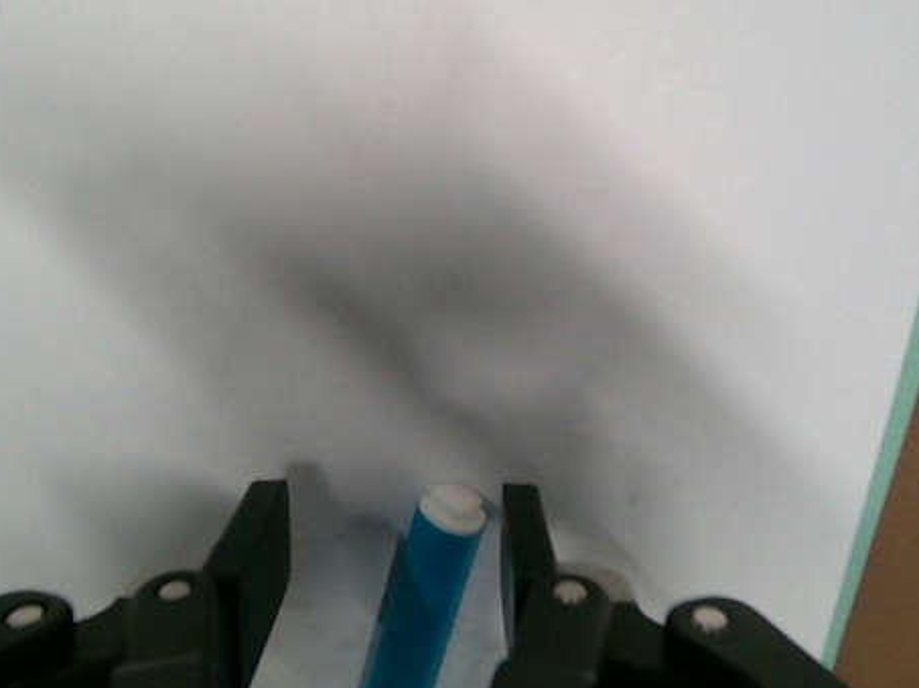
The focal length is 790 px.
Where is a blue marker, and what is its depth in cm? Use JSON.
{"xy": [416, 620], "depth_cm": 17.4}
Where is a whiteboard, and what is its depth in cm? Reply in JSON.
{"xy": [467, 120], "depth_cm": 17.0}
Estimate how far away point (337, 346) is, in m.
0.177
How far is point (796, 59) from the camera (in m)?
0.168
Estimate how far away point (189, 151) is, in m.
0.172
